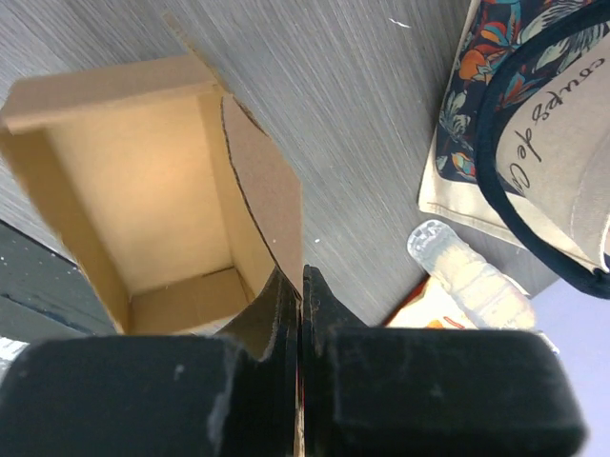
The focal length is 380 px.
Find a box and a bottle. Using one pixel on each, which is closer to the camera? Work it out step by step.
Box: pixel (164, 189), depth ≈ 31.4 cm
Bottle: pixel (490, 300), depth ≈ 40.7 cm
Compare the depths: 31.4 < 40.7
Answer: box
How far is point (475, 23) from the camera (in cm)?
33.5
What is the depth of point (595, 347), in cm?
71.3
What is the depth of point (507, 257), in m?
0.640
